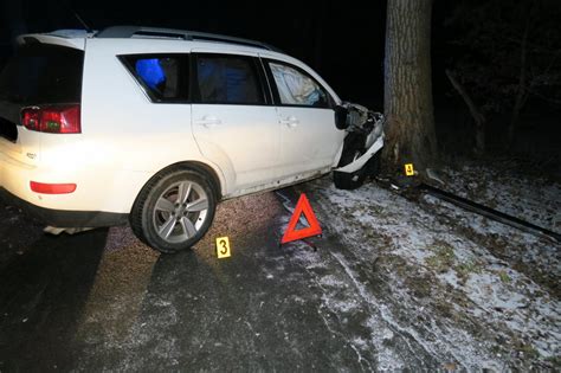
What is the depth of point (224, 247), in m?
3.746
